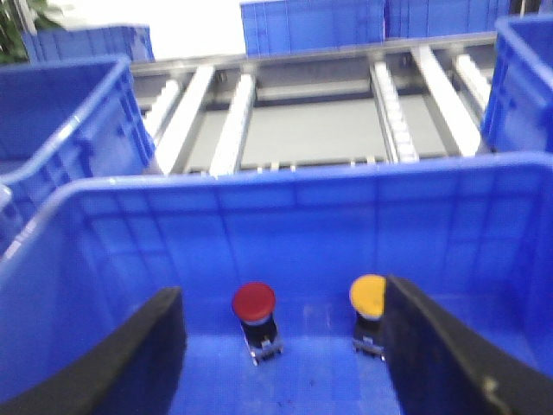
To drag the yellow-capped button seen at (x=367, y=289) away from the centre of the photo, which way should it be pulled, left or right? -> Right.
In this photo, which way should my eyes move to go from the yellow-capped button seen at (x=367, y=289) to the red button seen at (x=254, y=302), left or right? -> Left.
